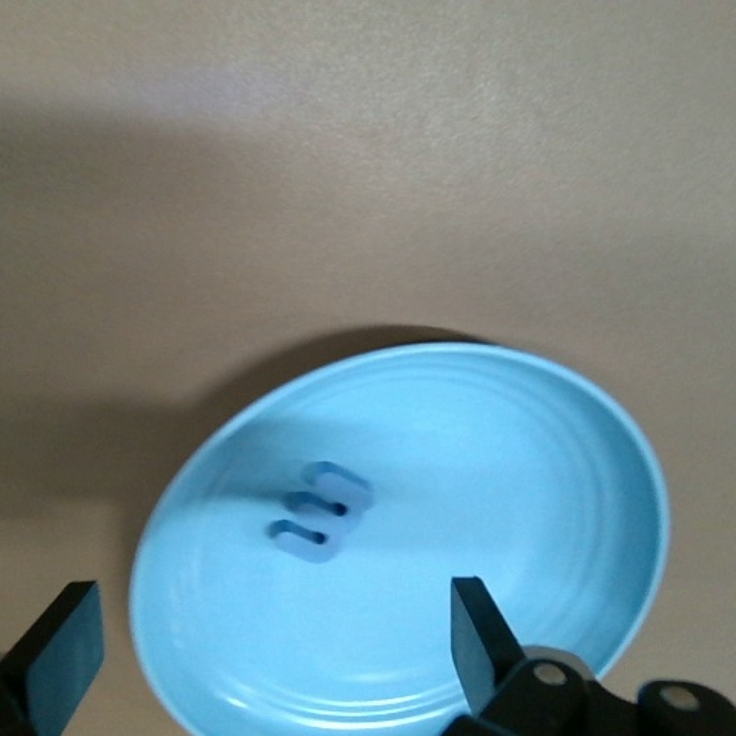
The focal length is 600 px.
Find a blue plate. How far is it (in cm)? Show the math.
Location: (496, 508)
Edge pixels: (141, 539), (667, 539)
Size in the image = 667 - 141 = 526 px
Real size ≈ 19.2 cm
Depth = focal length × real size / size in the image = 600 × 19.2 / 526 = 21.9 cm
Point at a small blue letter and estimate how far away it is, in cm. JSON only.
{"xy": [321, 511], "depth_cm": 21.2}
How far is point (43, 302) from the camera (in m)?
0.18
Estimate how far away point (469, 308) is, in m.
0.20
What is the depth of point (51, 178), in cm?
17.0
